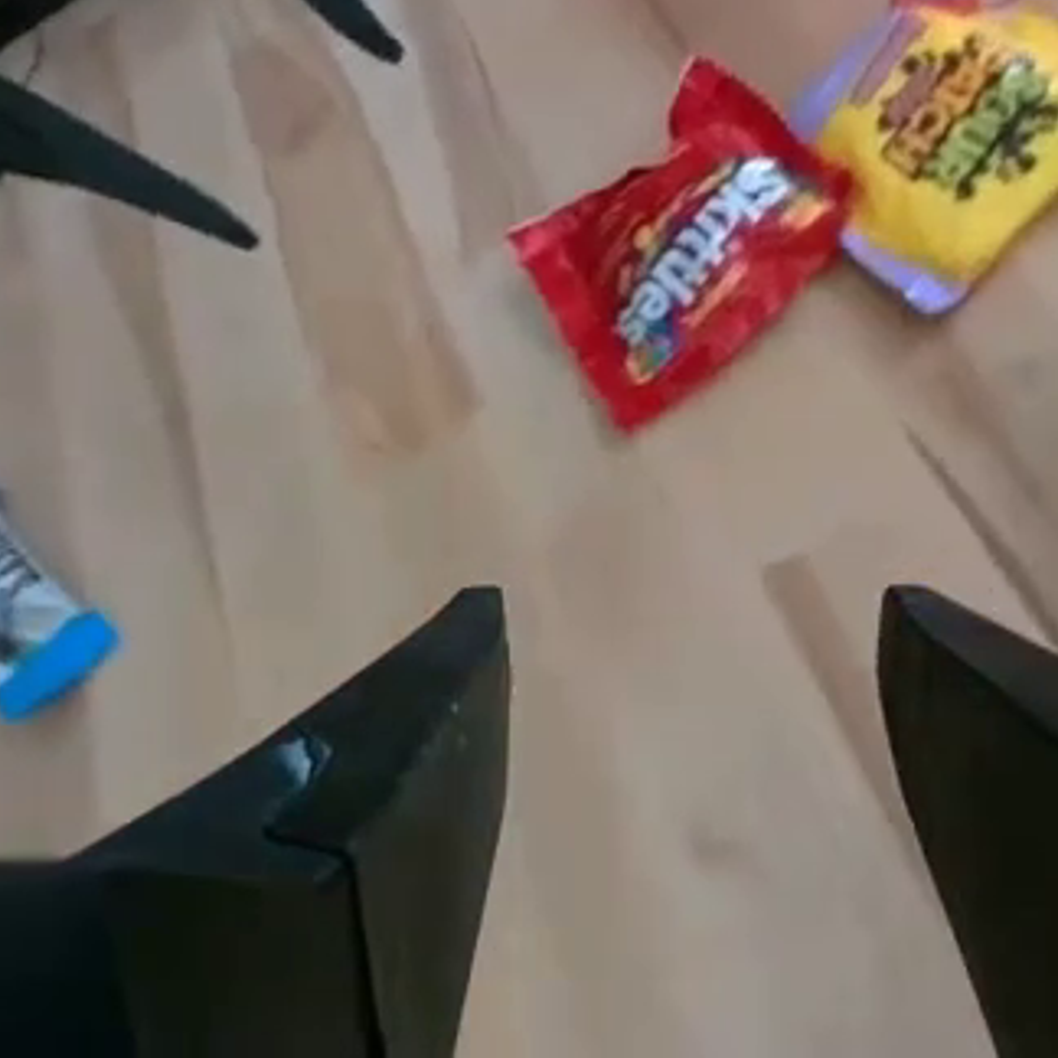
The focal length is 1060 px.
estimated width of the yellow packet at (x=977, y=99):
6.7cm.
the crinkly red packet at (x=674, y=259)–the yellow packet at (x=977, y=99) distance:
8.0cm.
